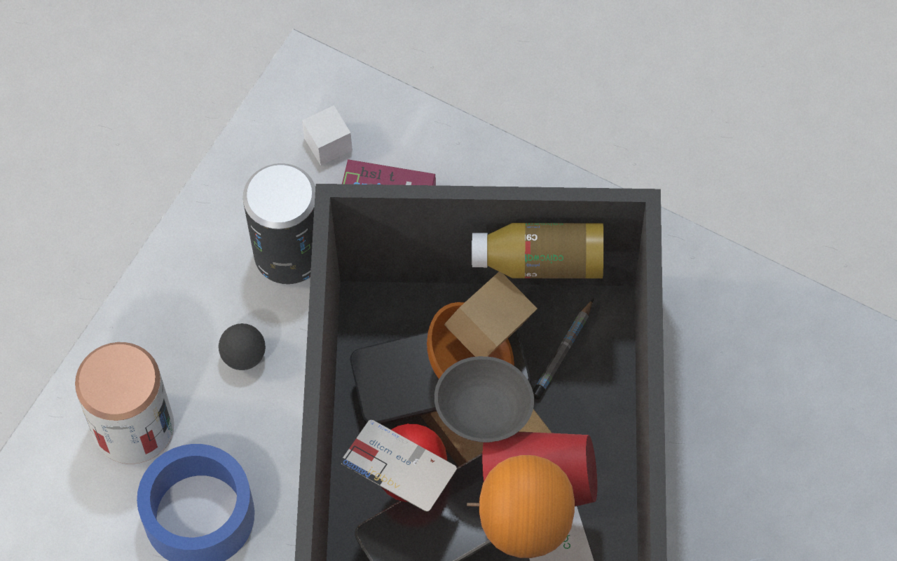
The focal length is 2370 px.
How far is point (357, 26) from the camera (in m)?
3.277
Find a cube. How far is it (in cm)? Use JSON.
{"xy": [327, 135], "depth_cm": 223.6}
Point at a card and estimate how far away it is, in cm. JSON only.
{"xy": [399, 465], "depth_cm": 199.7}
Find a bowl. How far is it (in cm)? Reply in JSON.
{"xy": [483, 399], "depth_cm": 202.5}
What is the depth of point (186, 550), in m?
2.043
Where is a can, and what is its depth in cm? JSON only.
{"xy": [281, 221], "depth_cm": 209.8}
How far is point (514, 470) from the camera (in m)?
1.917
